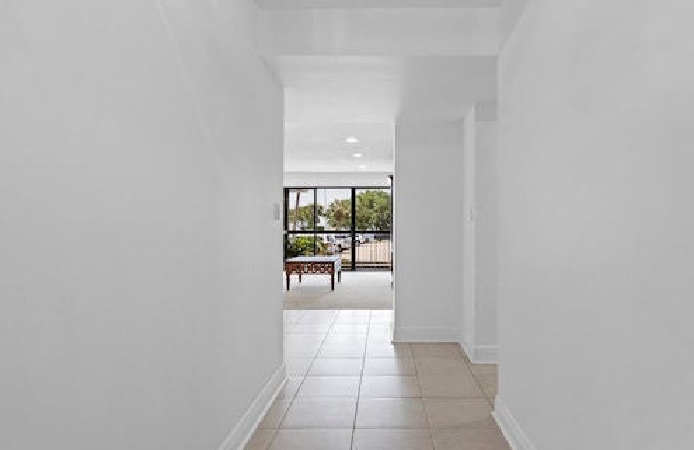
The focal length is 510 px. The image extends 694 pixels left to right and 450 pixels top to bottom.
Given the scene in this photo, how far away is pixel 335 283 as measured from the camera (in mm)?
9611

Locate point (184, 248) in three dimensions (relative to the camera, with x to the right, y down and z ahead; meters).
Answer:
(-0.61, 0.09, 1.95)

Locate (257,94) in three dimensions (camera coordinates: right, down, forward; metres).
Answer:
(-0.51, -0.75, 2.96)

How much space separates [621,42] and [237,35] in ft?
6.13

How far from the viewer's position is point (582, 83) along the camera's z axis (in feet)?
5.45

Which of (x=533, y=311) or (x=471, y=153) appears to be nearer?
(x=533, y=311)

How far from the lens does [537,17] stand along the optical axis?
7.07 feet

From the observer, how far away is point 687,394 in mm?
1083

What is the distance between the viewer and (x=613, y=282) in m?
1.44

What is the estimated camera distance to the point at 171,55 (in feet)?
6.07

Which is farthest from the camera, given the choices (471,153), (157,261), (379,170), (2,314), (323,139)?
(379,170)

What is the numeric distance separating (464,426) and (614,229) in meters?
1.77

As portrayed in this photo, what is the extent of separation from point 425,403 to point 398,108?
238cm

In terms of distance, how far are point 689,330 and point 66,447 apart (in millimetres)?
1467

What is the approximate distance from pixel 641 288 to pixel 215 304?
66.5 inches

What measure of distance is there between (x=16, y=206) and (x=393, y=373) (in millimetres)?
3099

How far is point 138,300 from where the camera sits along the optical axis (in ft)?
5.28

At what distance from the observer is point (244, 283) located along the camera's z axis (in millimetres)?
2721

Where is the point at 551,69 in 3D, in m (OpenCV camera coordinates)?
(0.81, -0.62, 1.96)

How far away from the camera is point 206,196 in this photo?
218cm

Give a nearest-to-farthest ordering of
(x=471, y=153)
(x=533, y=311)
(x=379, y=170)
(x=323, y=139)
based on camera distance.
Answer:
(x=533, y=311) → (x=471, y=153) → (x=323, y=139) → (x=379, y=170)

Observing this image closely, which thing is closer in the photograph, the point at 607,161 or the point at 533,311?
the point at 607,161

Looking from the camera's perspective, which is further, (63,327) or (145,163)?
(145,163)
